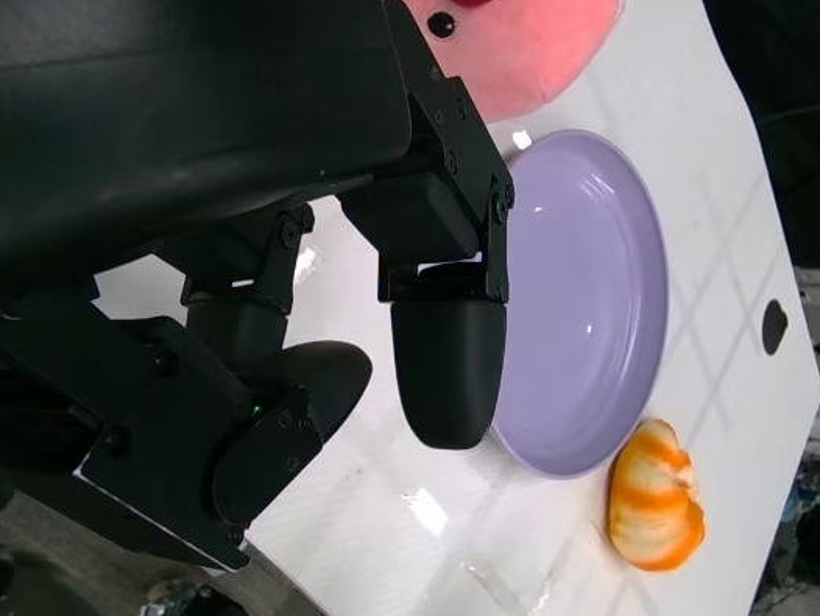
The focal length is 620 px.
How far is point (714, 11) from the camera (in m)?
0.772
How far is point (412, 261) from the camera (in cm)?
13.6
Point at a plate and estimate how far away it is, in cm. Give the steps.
Pixel: (588, 308)
Edges: (572, 476), (597, 136)
Size in the image = sqrt((597 - 572)^2 + (476 - 136)^2) = 341 px
True size: about 20.5 cm
Distance = focal length * true size / size in the image = 620 * 20.5 / 341 = 37.3 cm
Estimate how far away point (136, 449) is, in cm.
7.9
